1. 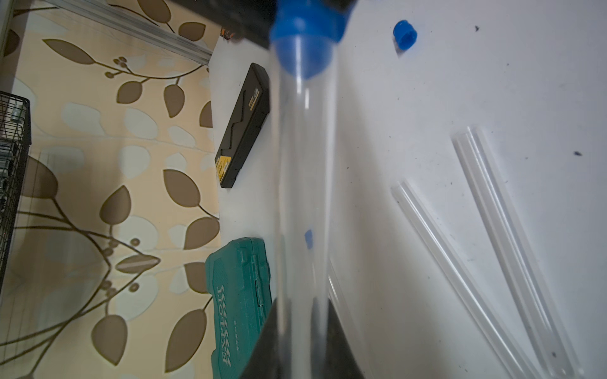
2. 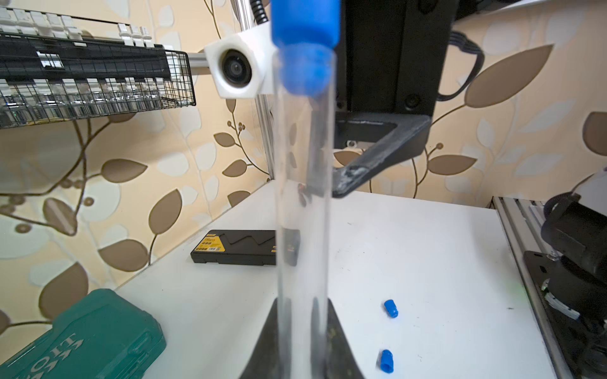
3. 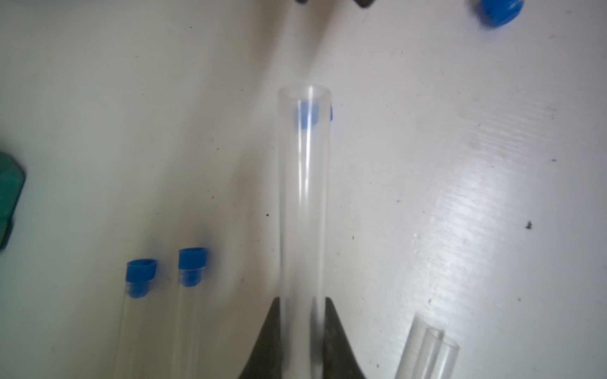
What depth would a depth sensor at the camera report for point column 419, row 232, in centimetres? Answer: 12 centimeters.
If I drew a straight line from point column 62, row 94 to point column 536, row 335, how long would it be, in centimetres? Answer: 35 centimeters.
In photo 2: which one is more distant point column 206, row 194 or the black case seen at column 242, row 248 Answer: Point column 206, row 194.
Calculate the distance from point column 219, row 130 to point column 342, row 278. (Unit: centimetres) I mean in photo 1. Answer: 50 centimeters.
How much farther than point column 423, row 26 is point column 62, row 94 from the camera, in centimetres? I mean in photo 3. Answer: 5 centimeters.
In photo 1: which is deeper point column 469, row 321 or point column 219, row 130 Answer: Point column 219, row 130.
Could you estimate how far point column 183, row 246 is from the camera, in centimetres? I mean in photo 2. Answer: 55 centimeters.
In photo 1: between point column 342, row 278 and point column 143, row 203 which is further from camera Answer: Point column 143, row 203.
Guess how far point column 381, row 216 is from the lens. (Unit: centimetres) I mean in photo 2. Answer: 55 centimeters.
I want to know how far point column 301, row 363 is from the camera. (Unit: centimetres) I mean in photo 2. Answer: 7 centimeters.
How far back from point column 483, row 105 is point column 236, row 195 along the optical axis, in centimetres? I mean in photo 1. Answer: 33 centimeters.
